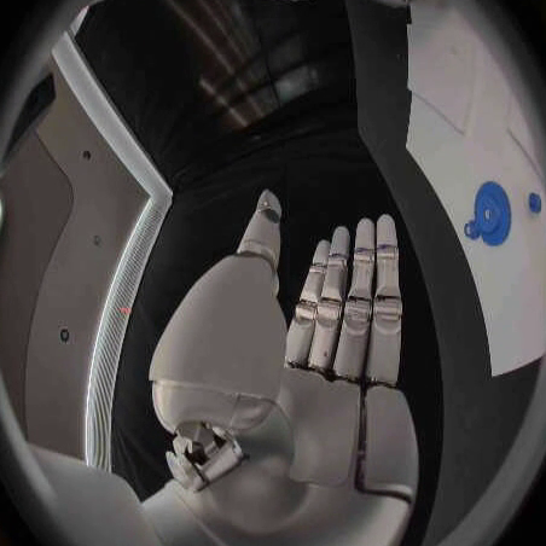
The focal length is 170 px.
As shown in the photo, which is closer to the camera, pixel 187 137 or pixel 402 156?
pixel 402 156

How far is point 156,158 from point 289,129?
150.6cm

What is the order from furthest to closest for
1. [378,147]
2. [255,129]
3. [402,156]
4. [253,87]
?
[255,129] > [253,87] > [378,147] > [402,156]

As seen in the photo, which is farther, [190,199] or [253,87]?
[190,199]

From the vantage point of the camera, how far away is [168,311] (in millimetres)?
993

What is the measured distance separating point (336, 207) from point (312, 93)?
70.6cm

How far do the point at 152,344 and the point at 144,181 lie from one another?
144.8 cm

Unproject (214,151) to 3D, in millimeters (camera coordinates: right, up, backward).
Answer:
(-539, 894, -1310)

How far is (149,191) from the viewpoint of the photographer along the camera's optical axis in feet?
4.81

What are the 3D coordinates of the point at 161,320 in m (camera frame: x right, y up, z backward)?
(-0.789, -0.270, -0.993)

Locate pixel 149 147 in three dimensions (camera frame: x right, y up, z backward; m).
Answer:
(-1.376, 1.111, -1.327)

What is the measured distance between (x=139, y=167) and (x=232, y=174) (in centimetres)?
120.8

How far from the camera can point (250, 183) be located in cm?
111.9

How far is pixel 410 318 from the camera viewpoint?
0.48m

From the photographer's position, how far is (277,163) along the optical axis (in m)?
1.09

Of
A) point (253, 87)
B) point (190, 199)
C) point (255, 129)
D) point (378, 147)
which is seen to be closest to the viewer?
point (378, 147)

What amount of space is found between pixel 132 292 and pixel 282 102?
181.9cm

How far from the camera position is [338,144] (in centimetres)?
93.3

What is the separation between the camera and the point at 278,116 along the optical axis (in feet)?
3.32

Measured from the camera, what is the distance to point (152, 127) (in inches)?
44.67

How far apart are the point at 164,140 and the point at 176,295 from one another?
4.244 ft

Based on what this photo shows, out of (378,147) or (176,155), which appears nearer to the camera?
(378,147)

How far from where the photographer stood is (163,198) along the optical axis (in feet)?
5.30
